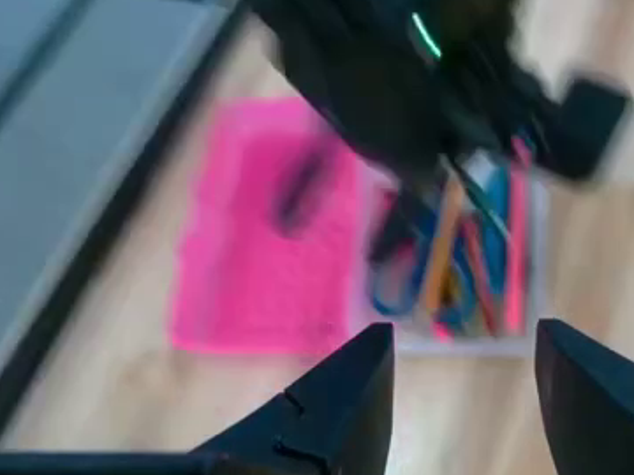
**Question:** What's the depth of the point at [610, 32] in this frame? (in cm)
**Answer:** About 46.6 centimeters.

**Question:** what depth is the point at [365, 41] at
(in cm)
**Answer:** It's 19.0 centimeters away.

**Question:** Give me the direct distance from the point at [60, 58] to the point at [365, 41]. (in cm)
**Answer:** I get 205.8 centimeters.

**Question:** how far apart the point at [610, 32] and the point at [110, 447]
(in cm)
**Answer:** 52.6 centimeters

